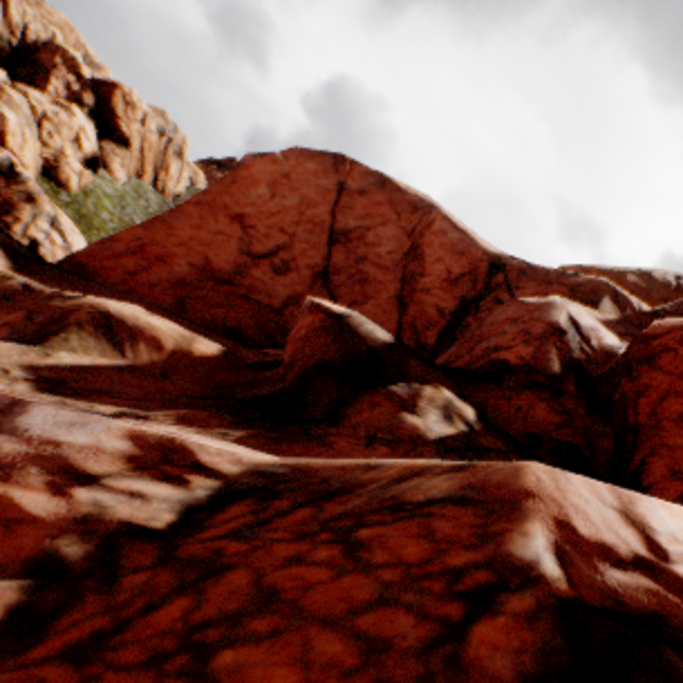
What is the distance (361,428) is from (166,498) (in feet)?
25.1

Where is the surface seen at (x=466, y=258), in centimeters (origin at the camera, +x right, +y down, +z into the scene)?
(466, -293, 2628)

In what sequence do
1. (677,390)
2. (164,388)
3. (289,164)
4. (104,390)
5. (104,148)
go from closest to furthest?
(677,390) < (104,390) < (164,388) < (289,164) < (104,148)

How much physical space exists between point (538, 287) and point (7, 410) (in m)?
20.5

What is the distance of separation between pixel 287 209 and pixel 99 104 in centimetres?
3585

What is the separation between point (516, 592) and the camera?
389 centimetres

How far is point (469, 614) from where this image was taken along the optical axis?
3.83 meters

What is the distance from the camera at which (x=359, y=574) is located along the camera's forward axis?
14.3ft

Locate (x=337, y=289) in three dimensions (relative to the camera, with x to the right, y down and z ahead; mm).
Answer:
(20, -1832, 28394)

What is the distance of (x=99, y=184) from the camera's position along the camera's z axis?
5536 centimetres

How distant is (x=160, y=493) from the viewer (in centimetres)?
626

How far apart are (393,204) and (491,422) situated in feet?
54.4

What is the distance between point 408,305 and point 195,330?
836 cm

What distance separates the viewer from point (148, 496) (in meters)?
6.19

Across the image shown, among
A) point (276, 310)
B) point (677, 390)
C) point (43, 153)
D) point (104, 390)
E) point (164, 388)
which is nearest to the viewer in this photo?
point (677, 390)

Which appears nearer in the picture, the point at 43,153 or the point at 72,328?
the point at 72,328

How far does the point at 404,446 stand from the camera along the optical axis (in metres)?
12.7

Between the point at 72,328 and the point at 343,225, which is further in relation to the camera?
the point at 343,225

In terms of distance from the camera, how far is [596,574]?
4.25 metres

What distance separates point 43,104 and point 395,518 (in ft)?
180

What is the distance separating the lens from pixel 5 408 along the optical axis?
6852mm

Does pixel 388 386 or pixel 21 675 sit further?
pixel 388 386

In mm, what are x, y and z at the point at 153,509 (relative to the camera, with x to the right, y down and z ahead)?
(-1478, 1388, 6040)
